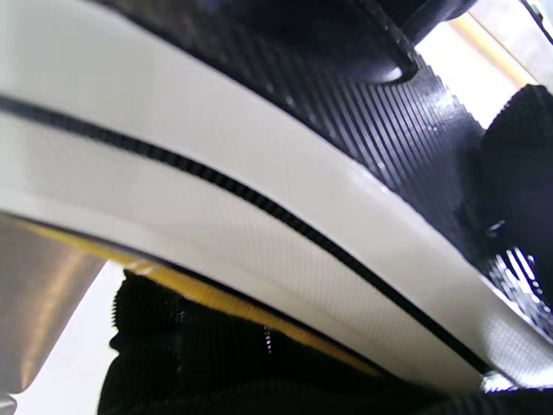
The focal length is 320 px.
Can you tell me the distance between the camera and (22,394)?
33.7 centimetres

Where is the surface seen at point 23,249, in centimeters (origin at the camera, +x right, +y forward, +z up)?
(-28.5, 36.4, -4.8)

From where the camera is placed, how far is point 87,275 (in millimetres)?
388

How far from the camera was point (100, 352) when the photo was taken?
1.235ft

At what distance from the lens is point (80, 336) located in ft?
1.218

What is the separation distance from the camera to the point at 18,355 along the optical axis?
13.50 inches

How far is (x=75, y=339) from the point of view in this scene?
369mm

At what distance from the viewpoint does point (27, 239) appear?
36.8 cm

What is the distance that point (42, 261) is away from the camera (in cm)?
37.0

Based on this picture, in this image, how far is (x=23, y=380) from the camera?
340mm
